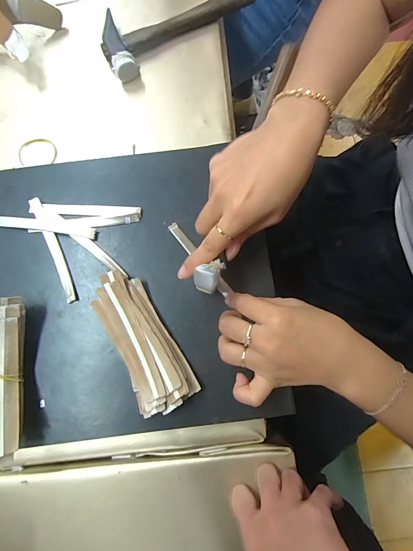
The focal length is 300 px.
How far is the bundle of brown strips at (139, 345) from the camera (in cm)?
30.0
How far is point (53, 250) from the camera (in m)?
0.320
